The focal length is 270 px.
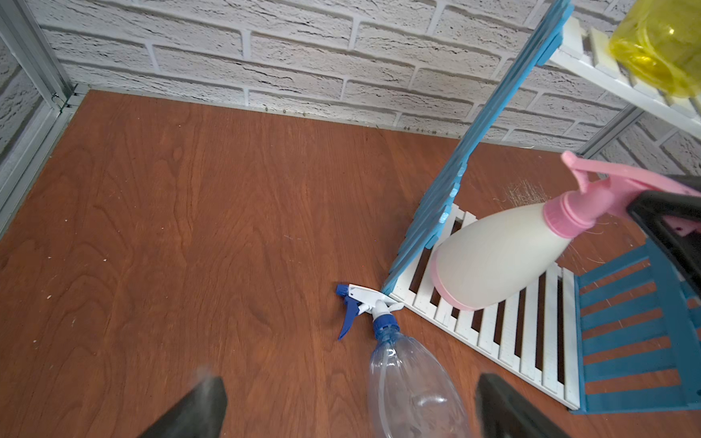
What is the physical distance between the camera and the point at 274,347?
0.984 ft

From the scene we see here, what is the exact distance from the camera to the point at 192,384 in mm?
264

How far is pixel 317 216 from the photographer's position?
41.2cm

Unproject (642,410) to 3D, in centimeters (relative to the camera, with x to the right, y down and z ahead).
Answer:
(30.1, 18.4, 26.4)

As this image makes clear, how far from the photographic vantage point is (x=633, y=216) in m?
0.179

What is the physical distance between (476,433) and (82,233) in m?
0.511

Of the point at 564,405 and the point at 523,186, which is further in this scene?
the point at 523,186

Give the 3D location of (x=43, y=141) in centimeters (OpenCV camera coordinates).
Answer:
(-42.4, -10.0, 38.0)

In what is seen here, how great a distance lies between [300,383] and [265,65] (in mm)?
486

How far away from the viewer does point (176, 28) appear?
443 mm

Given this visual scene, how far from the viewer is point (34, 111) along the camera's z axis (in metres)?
0.409

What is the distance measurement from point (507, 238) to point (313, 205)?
0.879 feet

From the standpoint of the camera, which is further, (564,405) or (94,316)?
(564,405)

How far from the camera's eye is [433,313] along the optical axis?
35.5 centimetres

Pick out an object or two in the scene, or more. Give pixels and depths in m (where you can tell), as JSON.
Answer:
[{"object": "clear bottle", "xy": [416, 396]}, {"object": "cream-white bottle", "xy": [498, 255], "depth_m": 0.271}]

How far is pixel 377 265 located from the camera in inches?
15.32

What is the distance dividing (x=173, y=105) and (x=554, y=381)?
2.274 ft

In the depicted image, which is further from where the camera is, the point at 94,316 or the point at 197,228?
the point at 197,228
